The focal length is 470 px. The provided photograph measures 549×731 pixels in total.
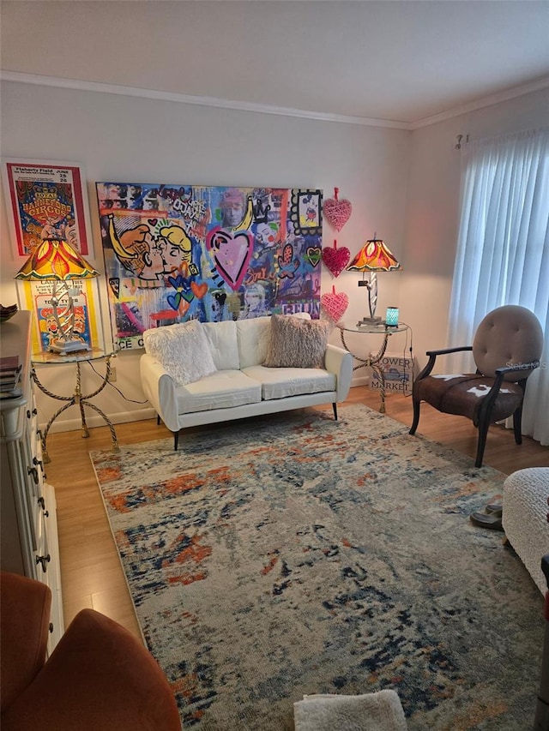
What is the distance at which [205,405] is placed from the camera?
3.47 metres

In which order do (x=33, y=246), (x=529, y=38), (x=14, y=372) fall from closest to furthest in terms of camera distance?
1. (x=14, y=372)
2. (x=529, y=38)
3. (x=33, y=246)

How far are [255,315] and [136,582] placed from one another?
266 cm

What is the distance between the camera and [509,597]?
202cm

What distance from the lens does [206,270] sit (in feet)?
13.3

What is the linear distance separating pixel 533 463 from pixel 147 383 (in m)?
2.84

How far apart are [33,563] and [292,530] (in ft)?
4.60

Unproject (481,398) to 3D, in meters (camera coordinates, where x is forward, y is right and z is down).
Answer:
(3.19, 1.41, 0.23)

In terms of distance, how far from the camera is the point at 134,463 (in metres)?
3.28

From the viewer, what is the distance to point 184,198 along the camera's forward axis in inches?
151

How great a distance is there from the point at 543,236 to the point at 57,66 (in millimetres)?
3563

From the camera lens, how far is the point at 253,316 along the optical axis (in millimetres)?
4320

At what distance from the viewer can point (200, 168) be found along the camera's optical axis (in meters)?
3.89

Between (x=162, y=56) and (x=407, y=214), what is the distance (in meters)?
2.89

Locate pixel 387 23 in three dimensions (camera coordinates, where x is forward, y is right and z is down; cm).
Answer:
(244, 59, -178)

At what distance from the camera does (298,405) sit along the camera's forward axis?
3.85 metres

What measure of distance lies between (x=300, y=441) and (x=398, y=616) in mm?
1764

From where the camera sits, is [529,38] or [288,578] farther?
[529,38]

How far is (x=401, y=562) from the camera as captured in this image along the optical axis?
88.4 inches

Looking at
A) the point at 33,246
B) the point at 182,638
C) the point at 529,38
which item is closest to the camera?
the point at 182,638

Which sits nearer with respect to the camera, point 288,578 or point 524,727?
point 524,727

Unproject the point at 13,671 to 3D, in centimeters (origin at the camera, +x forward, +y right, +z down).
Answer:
(109, -61, 71)

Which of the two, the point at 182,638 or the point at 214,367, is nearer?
the point at 182,638
